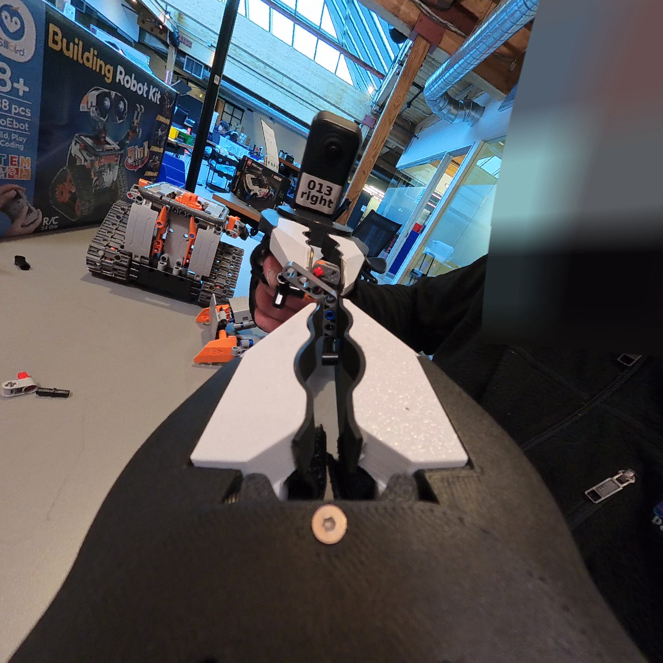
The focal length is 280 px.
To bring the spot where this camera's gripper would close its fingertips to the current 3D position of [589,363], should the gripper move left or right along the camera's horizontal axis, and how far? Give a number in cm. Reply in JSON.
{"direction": "right", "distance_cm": 23.2}

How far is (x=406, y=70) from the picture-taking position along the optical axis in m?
3.36

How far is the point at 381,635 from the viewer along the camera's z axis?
0.125 ft

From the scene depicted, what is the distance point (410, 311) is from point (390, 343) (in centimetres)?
36.5

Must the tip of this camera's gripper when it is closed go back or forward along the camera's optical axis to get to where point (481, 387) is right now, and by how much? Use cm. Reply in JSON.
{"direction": "forward", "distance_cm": 16.1}

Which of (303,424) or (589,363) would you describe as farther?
(589,363)

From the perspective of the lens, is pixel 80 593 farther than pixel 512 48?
No

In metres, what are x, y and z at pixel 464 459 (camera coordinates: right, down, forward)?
(0.030, 0.029, 0.064)

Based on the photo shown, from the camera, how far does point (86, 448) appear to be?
0.17 m

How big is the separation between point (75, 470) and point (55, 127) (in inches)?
14.36

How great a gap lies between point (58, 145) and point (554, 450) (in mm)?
590

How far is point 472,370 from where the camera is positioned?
1.075ft

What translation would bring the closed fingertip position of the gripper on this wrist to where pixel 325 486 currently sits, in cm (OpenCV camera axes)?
(-0.5, 13.0, 5.4)

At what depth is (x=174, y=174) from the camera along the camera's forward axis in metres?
0.71

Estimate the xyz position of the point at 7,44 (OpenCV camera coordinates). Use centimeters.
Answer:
(-27.2, -24.1, 23.3)

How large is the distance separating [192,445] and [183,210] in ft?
1.03

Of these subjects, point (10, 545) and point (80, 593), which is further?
point (10, 545)

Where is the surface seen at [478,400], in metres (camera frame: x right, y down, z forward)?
(0.164, 0.077, 0.310)

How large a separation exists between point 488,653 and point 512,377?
11.84 inches

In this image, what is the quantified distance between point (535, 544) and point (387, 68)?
245.74 inches

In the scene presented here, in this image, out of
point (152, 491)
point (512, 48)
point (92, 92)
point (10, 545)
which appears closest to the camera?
point (152, 491)

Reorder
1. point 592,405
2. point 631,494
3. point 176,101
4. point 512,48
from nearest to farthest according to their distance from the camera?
point 631,494 < point 592,405 < point 176,101 < point 512,48

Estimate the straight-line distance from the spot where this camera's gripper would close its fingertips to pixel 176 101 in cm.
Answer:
56.7

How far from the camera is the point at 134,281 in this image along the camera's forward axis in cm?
33.4

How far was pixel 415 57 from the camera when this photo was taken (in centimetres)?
329.7

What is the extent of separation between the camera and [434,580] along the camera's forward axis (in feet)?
0.14

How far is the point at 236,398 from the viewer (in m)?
0.08
